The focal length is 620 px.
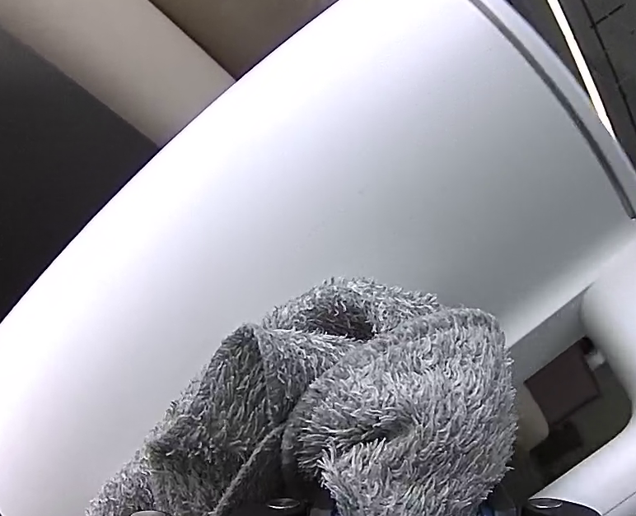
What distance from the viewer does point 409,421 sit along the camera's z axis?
104 millimetres

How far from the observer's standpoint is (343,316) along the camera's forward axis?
126mm

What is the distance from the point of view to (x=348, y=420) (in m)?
0.11

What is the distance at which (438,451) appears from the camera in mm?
102

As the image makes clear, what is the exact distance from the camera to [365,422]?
10.6cm

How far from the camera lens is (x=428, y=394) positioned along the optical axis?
10.6 centimetres
